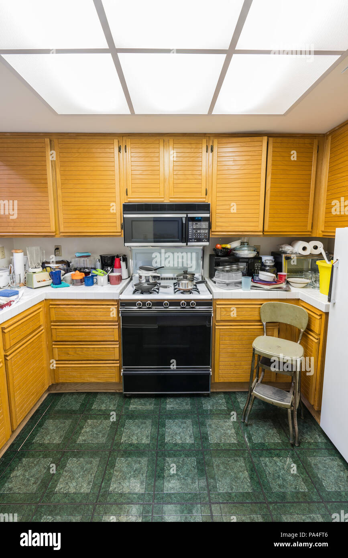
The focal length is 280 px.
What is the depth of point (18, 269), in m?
2.633
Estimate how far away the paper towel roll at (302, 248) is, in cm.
269.3
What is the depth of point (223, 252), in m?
2.785
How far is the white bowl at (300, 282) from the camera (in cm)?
261.7
